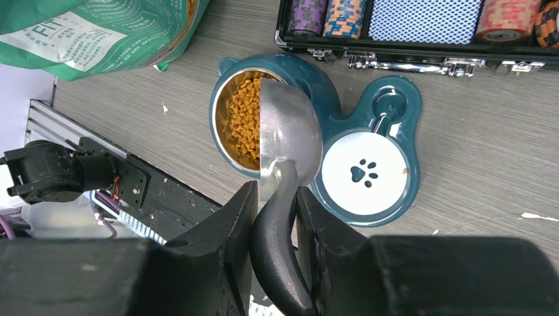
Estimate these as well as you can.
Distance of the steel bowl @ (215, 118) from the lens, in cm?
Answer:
Roughly 34.5 cm from the viewpoint.
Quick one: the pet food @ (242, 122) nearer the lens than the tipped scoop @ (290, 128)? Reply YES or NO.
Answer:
NO
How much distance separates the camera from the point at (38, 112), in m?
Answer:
0.635 m from the camera.
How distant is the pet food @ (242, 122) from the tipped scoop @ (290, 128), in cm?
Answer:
approx 18.3 cm
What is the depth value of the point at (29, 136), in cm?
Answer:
Close to 65.6 cm.
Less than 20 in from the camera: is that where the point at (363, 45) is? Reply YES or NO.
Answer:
YES
